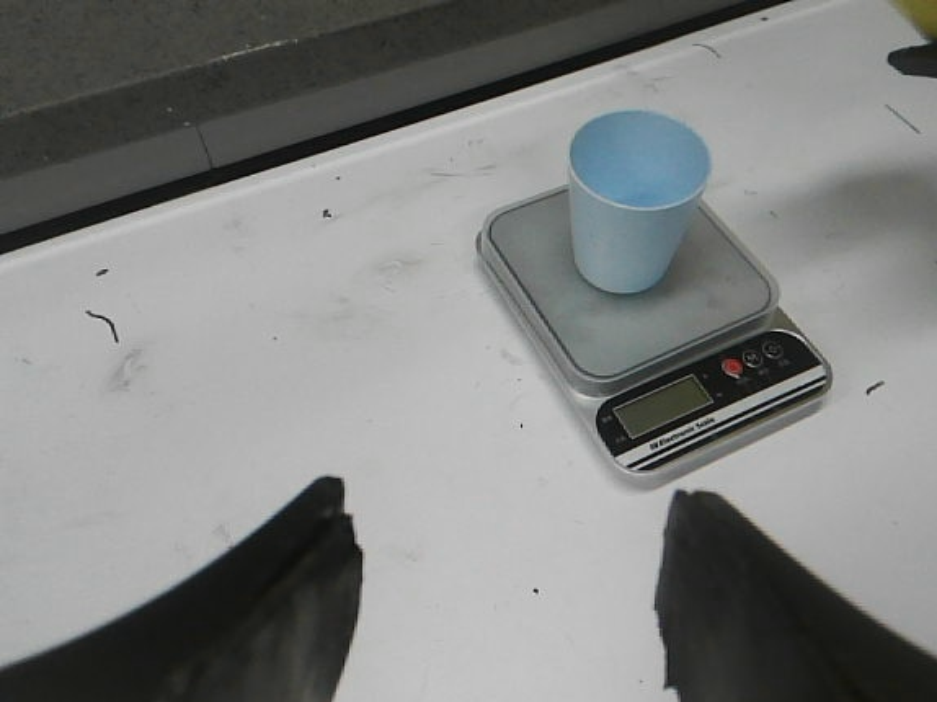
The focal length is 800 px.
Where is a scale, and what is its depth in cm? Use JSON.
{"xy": [679, 371], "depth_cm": 45.6}
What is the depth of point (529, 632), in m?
0.392
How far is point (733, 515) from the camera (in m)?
0.104
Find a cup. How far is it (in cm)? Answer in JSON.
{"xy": [640, 164], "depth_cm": 45.6}
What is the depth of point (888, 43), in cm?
68.6
